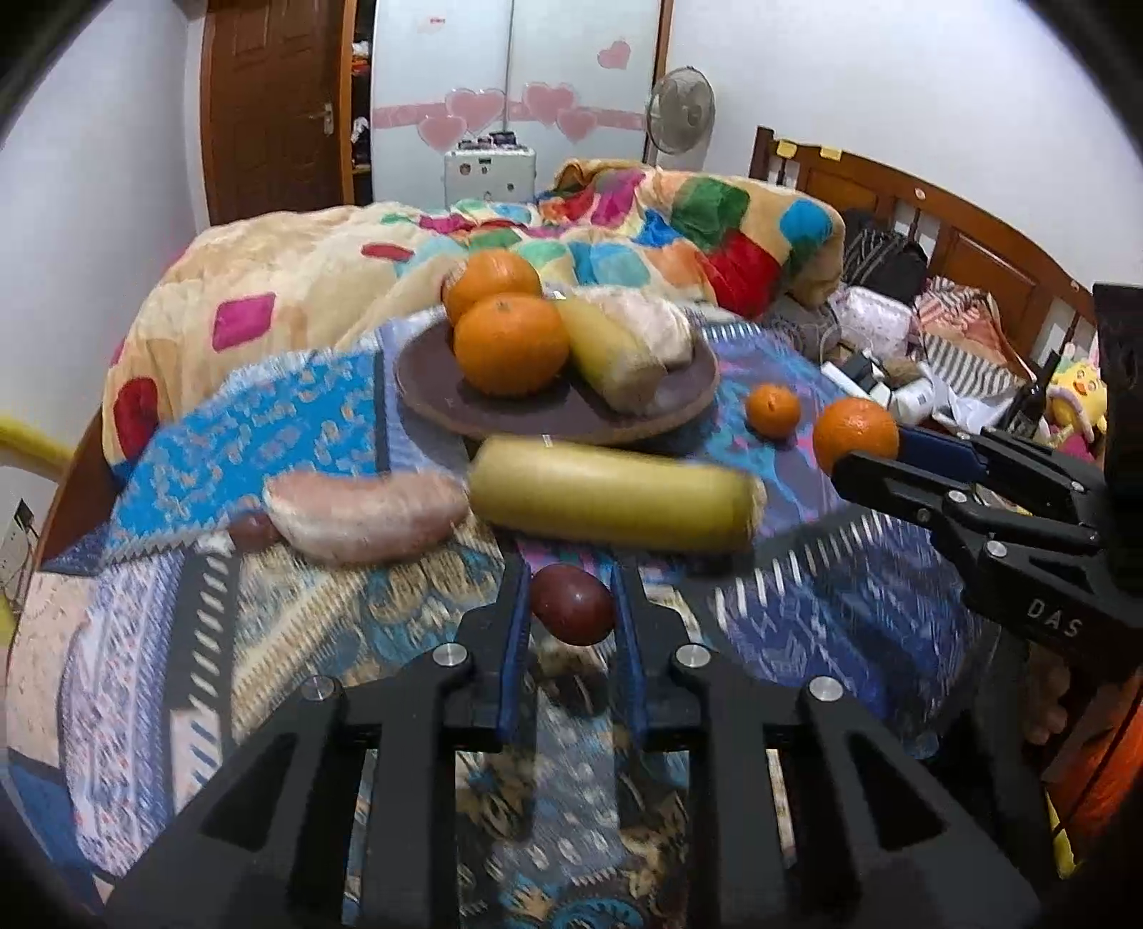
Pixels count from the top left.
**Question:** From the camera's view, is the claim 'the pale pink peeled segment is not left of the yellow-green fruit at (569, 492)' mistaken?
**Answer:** yes

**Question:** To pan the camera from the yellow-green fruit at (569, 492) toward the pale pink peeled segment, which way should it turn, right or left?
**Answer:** left

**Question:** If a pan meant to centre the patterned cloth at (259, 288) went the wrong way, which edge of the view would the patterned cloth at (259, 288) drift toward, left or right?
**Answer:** left

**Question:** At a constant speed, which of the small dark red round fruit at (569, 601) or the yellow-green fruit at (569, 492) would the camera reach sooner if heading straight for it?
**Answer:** the small dark red round fruit

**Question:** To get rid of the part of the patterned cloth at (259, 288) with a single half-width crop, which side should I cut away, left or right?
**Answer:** left

